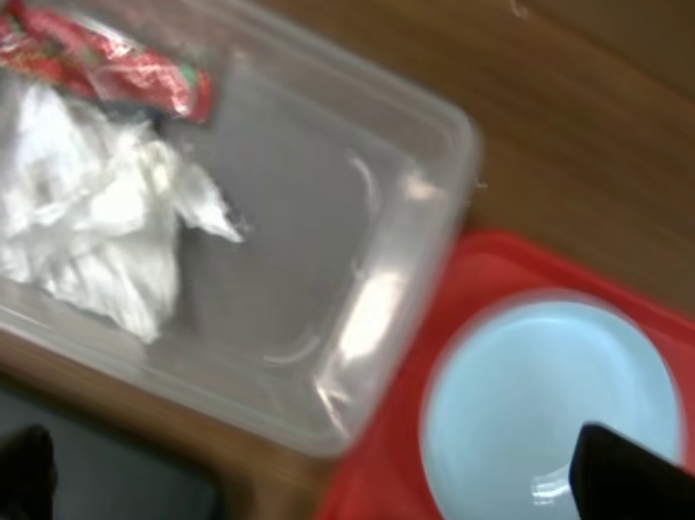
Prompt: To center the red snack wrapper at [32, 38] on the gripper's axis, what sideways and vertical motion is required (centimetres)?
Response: Move the gripper 17.2 centimetres to the left and 5.3 centimetres up.

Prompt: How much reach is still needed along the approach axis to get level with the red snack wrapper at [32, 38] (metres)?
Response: Around 0.276 metres to go.

